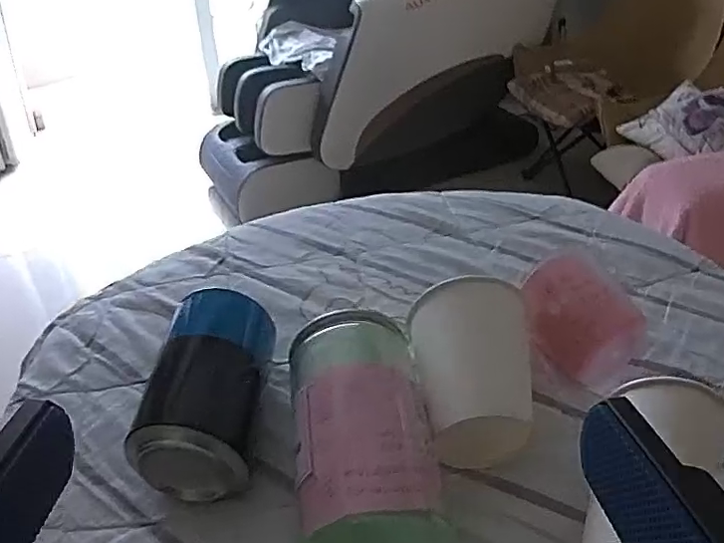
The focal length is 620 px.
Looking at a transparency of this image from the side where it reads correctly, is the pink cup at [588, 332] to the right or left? right
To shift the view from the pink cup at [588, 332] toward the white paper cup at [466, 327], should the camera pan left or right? left
